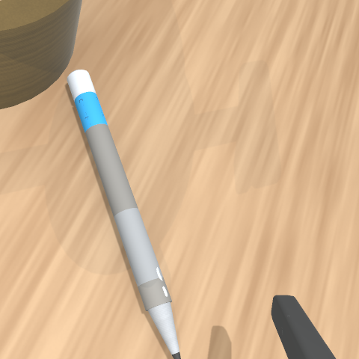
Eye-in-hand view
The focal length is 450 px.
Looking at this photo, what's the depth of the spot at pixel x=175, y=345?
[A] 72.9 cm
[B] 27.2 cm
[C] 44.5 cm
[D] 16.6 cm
D

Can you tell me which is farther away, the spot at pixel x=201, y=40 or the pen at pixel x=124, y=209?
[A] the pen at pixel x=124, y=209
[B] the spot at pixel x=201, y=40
B

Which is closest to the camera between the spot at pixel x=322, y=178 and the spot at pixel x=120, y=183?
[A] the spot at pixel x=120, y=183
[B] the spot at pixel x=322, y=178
A

